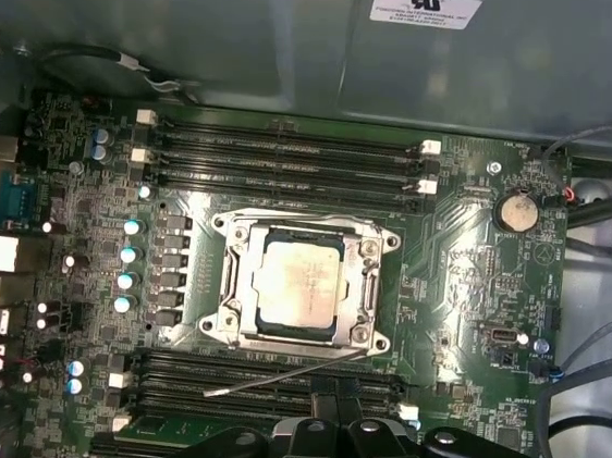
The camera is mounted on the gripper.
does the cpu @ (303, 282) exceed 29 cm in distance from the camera No
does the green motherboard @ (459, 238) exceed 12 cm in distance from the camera Yes
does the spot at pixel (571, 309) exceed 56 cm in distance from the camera No
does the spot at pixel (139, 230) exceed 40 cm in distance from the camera No
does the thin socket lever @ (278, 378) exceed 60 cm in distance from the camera No
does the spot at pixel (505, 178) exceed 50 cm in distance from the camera No
